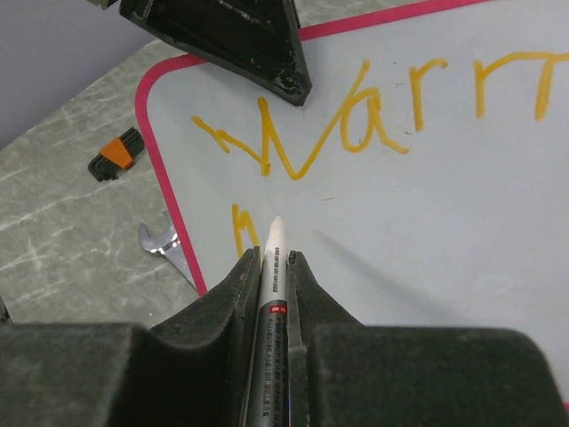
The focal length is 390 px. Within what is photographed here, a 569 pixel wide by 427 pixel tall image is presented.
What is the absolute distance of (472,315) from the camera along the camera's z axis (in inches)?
9.62

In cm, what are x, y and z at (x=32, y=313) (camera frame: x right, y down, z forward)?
(-26.8, 10.6, 41.1)

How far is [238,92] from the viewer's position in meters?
0.201

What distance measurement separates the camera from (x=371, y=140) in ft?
0.683

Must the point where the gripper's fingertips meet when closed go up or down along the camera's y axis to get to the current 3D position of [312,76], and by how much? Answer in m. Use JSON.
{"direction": "up", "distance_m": 0.088}

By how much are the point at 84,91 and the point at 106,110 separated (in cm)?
6.3

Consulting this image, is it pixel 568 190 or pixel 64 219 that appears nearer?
pixel 568 190

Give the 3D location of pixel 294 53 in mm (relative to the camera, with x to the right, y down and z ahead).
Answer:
(5, -75, 181)

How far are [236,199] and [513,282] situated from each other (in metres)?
0.177

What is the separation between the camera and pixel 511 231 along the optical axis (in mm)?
224

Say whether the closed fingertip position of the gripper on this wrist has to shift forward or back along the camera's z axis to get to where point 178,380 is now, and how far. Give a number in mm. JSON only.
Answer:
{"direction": "back", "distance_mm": 101}

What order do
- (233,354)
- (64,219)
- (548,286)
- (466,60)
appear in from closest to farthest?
(233,354)
(466,60)
(548,286)
(64,219)

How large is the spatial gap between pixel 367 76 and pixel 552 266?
16.2 cm

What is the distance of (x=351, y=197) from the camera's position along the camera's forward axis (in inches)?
8.66

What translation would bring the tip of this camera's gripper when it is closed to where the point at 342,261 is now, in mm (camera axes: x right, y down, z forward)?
(39, 11, 85)

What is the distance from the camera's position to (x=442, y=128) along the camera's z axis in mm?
205

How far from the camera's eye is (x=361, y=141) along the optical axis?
20.9 cm

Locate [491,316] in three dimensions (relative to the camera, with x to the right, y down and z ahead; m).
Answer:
(0.133, 0.066, 0.244)

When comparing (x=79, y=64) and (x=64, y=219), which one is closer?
(x=64, y=219)

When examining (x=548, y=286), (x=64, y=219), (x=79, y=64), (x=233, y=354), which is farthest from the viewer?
(x=79, y=64)

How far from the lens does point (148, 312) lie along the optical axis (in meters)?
0.386

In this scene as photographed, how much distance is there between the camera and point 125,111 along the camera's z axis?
1.719 feet

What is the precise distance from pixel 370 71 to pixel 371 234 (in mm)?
91

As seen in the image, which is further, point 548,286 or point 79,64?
point 79,64

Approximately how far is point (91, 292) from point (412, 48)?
383 millimetres

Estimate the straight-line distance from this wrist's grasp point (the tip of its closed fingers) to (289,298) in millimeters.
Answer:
53

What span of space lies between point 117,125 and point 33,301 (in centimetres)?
23.8
